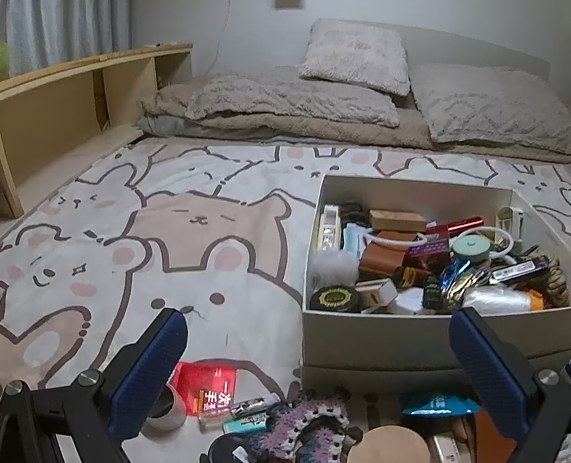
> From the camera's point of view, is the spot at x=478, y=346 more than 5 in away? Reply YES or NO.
NO.
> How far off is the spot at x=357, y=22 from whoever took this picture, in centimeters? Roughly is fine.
105 cm.
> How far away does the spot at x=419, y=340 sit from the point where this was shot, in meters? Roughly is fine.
0.22 m.
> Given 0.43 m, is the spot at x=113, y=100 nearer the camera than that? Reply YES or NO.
NO.
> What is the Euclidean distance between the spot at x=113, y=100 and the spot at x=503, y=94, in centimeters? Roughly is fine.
146 cm.
